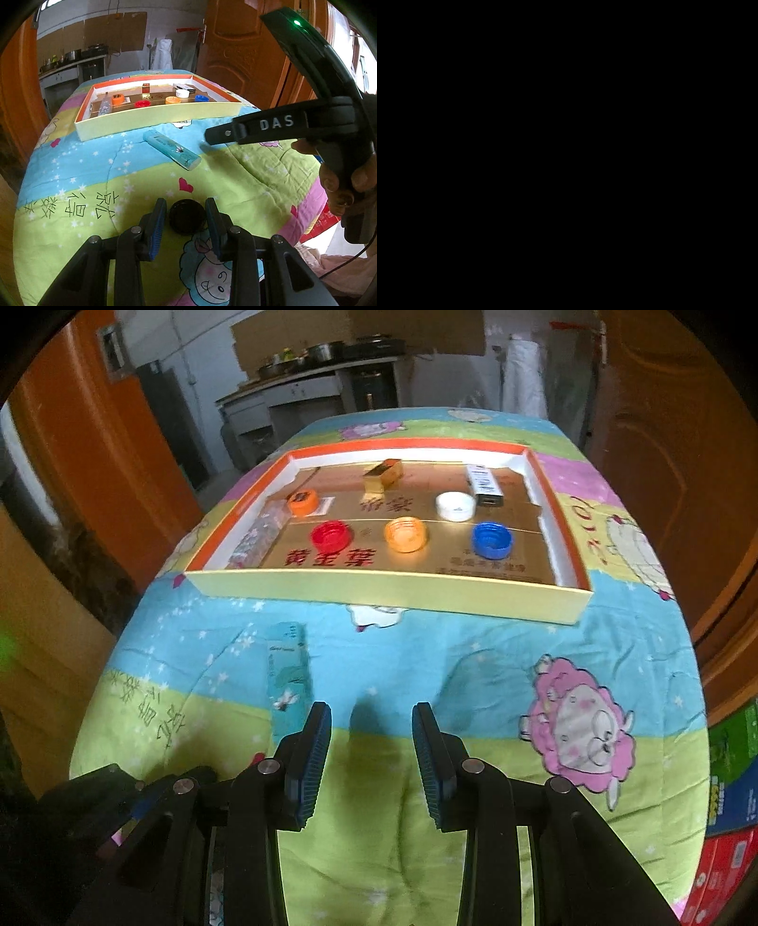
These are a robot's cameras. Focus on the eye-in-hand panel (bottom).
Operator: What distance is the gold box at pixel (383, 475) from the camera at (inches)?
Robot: The gold box at pixel (383, 475) sits about 9.8 in away.
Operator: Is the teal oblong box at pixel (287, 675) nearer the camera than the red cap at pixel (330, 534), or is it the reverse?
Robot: The teal oblong box is closest.
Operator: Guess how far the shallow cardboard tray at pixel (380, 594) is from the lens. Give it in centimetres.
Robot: Looks like 17.7 cm.
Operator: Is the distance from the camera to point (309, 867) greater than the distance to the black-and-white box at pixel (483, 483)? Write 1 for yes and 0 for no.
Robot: 0
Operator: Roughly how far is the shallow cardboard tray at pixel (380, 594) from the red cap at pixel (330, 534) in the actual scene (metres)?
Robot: approx 0.085 m
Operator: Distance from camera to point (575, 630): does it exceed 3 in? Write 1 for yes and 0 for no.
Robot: 1
